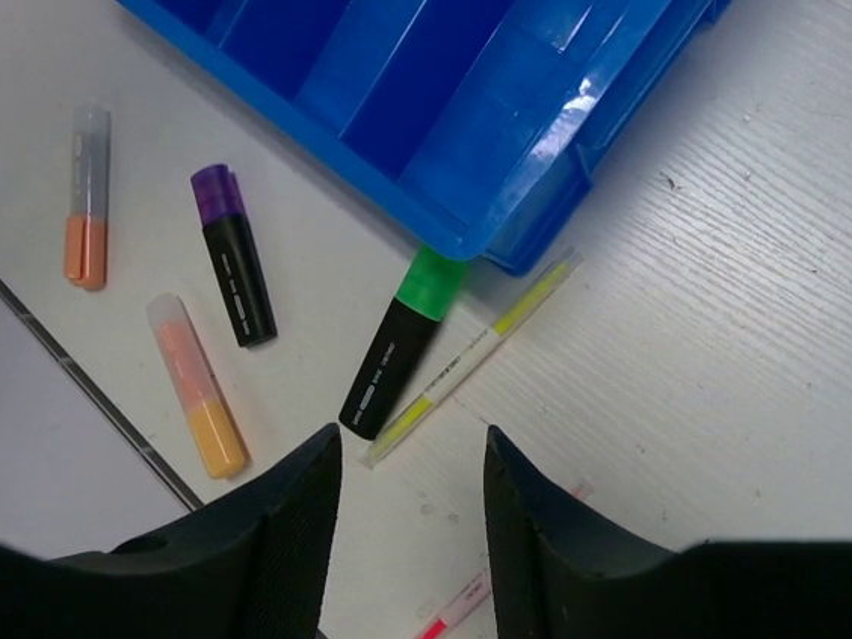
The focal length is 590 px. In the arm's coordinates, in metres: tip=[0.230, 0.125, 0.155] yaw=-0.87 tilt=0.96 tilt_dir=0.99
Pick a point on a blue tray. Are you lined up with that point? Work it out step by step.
Blue tray: at (472, 114)
Where the gripper would land if lowered straight down: (538, 410)
Error right in the image ≈ -0.031 m
Error up in the image ≈ 0.144 m
Image right, in the arm's axes = (cos(yaw), sin(yaw)) = (cos(-0.87), sin(-0.87)) = (0.645, -0.764)
Image up, in the arm's axes = (-sin(yaw), cos(yaw)) = (0.764, 0.645)
Move = error right × image right + error up × image up = -0.031 × (0.645, -0.764) + 0.144 × (0.764, 0.645) = (0.090, 0.117) m
Goal = tip + move = (0.230, 0.125) + (0.090, 0.117) = (0.320, 0.242) m
Length of the move = √(0.090² + 0.117²) = 0.148 m
Lined up (within 0.02 m)? 0.148 ≥ 0.02, so no
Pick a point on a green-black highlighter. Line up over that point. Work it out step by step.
Green-black highlighter: at (428, 290)
Where the gripper would land if lowered straight down: (538, 410)
Error right in the image ≈ -0.051 m
Error up in the image ≈ 0.057 m
Image right, in the arm's axes = (cos(yaw), sin(yaw)) = (cos(-0.87), sin(-0.87)) = (0.645, -0.764)
Image up, in the arm's axes = (-sin(yaw), cos(yaw)) = (0.764, 0.645)
Move = error right × image right + error up × image up = -0.051 × (0.645, -0.764) + 0.057 × (0.764, 0.645) = (0.011, 0.076) m
Goal = tip + move = (0.230, 0.125) + (0.011, 0.076) = (0.241, 0.201) m
Length of the move = √(0.011² + 0.076²) = 0.077 m
Already lined up (within 0.02 m)? 0.077 ≥ 0.02, so no
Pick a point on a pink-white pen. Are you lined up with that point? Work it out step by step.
Pink-white pen: at (475, 592)
Where the gripper would land if lowered straight down: (538, 410)
Error right in the image ≈ -0.032 m
Error up in the image ≈ -0.092 m
Image right, in the arm's axes = (cos(yaw), sin(yaw)) = (cos(-0.87), sin(-0.87)) = (0.645, -0.764)
Image up, in the arm's axes = (-sin(yaw), cos(yaw)) = (0.764, 0.645)
Move = error right × image right + error up × image up = -0.032 × (0.645, -0.764) + (-0.092) × (0.764, 0.645) = (-0.091, -0.035) m
Goal = tip + move = (0.230, 0.125) + (-0.091, -0.035) = (0.139, 0.090) m
Length of the move = √((-0.091)² + (-0.035)²) = 0.097 m
Lined up (within 0.02 m)? 0.097 ≥ 0.02, so no
